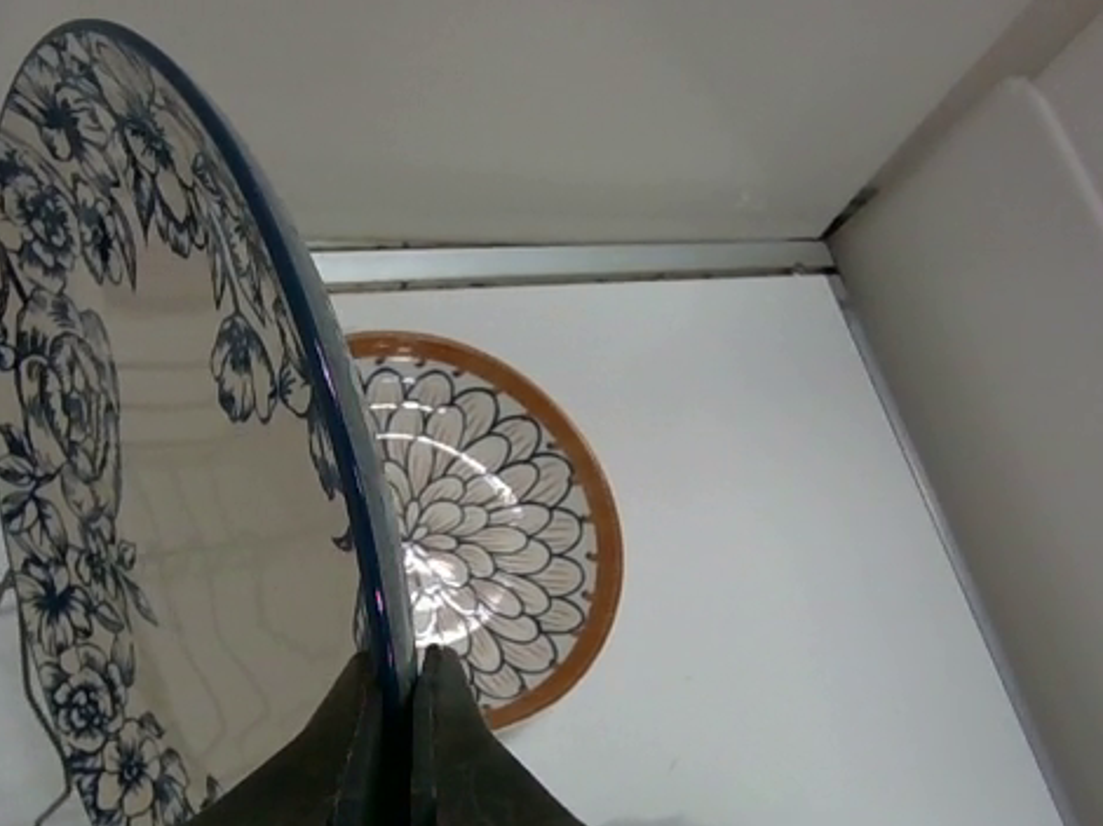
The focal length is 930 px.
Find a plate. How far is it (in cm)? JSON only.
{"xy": [501, 498], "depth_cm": 48.1}
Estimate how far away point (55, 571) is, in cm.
26.3
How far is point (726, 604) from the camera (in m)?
0.52
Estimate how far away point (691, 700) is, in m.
0.49
